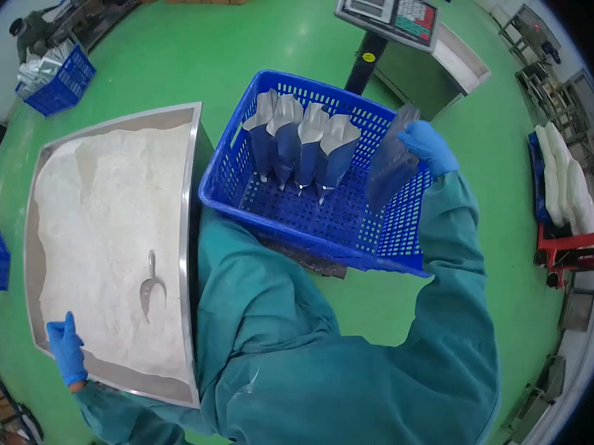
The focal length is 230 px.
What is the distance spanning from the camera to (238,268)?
450 millimetres

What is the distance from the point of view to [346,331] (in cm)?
111.5

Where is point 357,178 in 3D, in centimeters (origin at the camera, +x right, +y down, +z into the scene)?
(25.0, -17.9, 90.1)

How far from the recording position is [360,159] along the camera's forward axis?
2.851 feet

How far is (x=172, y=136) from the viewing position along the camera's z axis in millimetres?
603

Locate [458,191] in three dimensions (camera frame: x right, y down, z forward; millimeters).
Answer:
(267, -52, 305)

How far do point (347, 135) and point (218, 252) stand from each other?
55.2 centimetres

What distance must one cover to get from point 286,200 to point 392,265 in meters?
0.492

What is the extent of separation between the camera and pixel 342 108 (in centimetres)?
62.1

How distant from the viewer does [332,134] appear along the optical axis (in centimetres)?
69.9

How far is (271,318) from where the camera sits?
1.440 feet

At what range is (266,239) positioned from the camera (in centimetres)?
82.1

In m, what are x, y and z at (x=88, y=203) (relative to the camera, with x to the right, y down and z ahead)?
(-0.749, -0.074, 0.565)

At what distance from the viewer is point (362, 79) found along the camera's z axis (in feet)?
1.798

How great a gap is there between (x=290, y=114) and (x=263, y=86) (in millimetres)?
144
